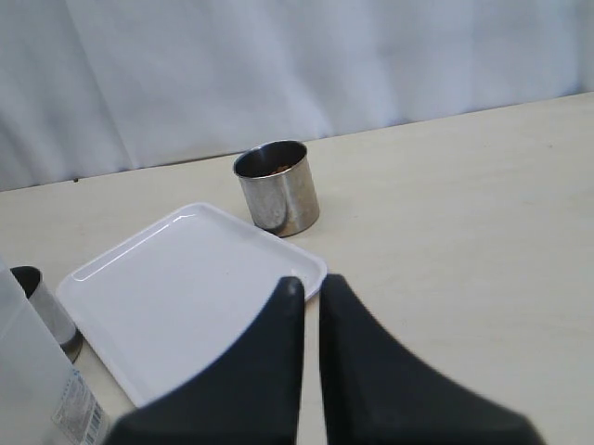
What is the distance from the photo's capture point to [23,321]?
0.870 ft

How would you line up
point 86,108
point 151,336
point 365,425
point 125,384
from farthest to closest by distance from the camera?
point 86,108
point 151,336
point 125,384
point 365,425

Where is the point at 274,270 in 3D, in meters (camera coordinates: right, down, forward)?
(-0.022, 0.064, 0.451)

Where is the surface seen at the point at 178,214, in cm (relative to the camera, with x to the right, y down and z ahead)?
(-15.1, 1.2, 58.6)

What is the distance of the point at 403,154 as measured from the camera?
1.964 ft

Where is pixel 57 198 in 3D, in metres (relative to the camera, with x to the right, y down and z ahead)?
(-0.385, -0.010, 0.741)

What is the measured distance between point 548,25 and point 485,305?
422mm

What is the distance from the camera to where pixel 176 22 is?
2.054ft

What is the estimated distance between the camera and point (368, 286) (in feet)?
1.318

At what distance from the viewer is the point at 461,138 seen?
59.9 centimetres

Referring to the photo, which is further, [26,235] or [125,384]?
[26,235]

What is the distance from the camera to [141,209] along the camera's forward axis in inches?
25.15

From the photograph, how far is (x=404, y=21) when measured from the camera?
0.600 m

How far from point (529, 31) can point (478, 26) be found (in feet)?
0.213

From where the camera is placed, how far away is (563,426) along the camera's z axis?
26.7cm

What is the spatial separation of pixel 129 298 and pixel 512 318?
352mm

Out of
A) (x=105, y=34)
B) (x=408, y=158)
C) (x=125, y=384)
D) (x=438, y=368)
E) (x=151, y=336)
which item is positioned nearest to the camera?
(x=438, y=368)

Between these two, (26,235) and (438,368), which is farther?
(26,235)

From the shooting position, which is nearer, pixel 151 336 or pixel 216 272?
pixel 151 336

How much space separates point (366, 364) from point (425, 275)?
340 mm

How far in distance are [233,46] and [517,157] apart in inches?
15.52

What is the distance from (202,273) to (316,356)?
0.170 metres

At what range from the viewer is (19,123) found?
742 mm
